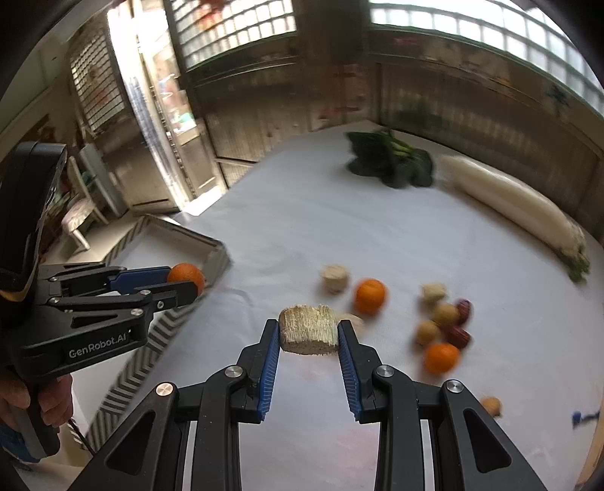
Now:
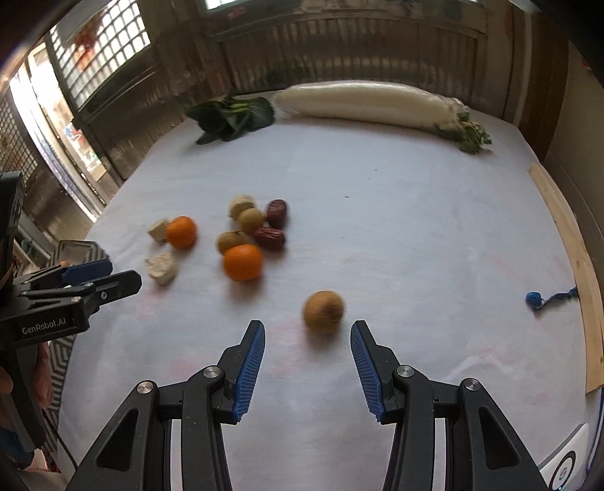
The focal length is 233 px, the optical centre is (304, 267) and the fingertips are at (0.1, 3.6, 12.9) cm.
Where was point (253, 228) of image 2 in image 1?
[448, 325]
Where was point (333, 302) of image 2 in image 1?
[497, 408]
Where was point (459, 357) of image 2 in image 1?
[532, 448]
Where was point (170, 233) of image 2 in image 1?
[362, 297]
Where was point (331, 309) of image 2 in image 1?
[495, 412]
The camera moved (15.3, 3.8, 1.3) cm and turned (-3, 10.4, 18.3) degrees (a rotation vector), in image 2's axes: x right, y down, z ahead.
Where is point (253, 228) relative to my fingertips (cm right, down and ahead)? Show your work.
Match in image 1: (448, 325)
Lens distortion: too large to triangulate
Depth by eye ≈ 19.6 cm
Right of the camera ≈ -4.4 cm
Down from the camera ≈ -3.4 cm
From the fingertips = (right, down, depth) − fingertips = (-4.4, -3.4, 19.6) − (0.1, 3.6, 12.9) = (-4.5, -7.0, 6.7) cm
Between the fingers? no
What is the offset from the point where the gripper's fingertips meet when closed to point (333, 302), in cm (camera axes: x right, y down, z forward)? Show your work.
Match in image 1: (497, 408)
Lens distortion: too large to triangulate
Depth by eye ≈ 13.9 cm
Right of the camera = (x − centre x) × depth ÷ focal length = (333 − 304) × 13.9 ÷ 233 = 1.7 cm
Down from the camera = (y − centre y) × depth ÷ focal length = (302 − 267) × 13.9 ÷ 233 = 2.1 cm
From the fingertips = (right, down, depth) − fingertips = (1.7, 2.1, 13.9) − (0.1, 3.6, 12.9) = (1.6, -1.5, 1.0) cm
Between the fingers? maybe
